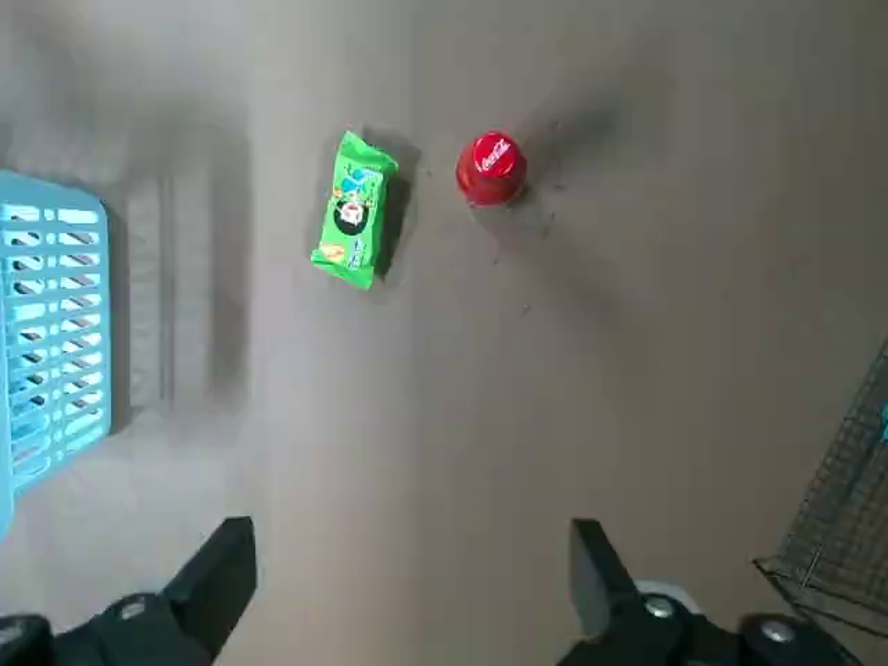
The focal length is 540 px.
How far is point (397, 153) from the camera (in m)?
0.498
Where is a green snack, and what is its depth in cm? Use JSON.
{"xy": [347, 253], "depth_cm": 48.6}
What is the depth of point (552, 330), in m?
0.517
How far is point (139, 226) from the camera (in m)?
0.523
